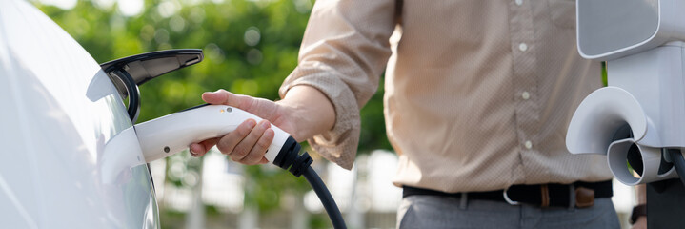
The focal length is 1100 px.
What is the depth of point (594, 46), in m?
1.36
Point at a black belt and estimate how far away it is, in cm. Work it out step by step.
Location: (533, 194)
Edges: (402, 194), (612, 194)
Size in pixels = 612 - 402 = 210 px
Real size ≈ 31.8 cm
Distance = focal length × real size / size in pixels = 1100 × 31.8 / 210 = 166.6 cm
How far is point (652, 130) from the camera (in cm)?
126.4
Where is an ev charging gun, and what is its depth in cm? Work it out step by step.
Location: (196, 131)
Edges: (137, 135), (286, 133)
Size in pixels = √((286 - 137)² + (135 - 133)²) = 149 px
Real size ≈ 17.6 cm
Distance = focal length × real size / size in pixels = 1100 × 17.6 / 149 = 129.9 cm
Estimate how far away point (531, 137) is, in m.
1.67
